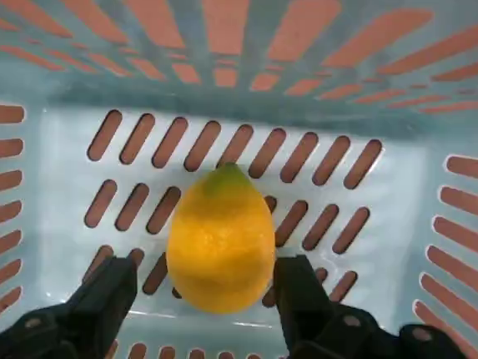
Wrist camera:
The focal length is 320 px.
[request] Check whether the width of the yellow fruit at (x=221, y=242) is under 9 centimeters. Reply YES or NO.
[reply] YES
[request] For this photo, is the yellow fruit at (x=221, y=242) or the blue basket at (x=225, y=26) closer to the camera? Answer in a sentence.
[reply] Of the yellow fruit at (x=221, y=242) and the blue basket at (x=225, y=26), the shallower in depth is the blue basket.
